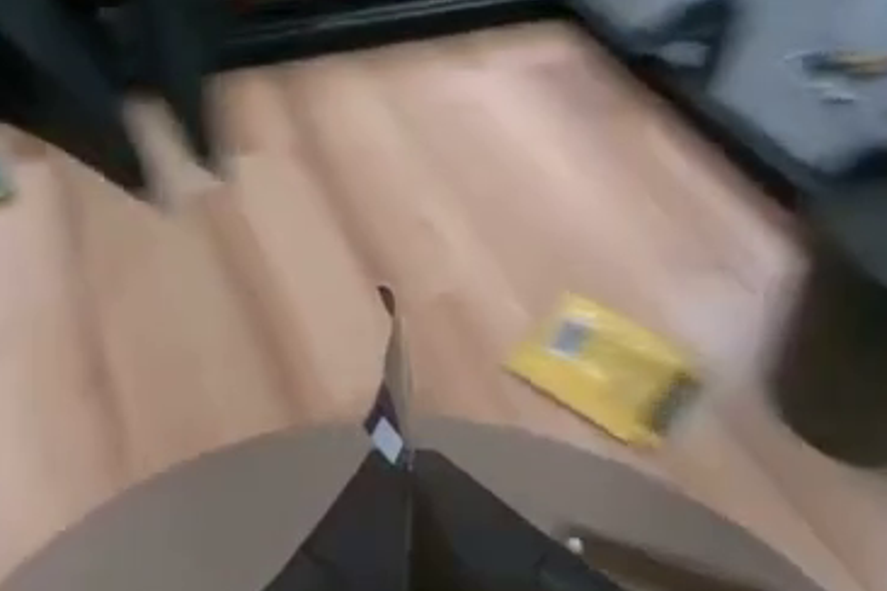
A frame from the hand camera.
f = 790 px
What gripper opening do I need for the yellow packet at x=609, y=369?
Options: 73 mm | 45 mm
73 mm

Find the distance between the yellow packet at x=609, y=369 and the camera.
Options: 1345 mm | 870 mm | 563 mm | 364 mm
364 mm

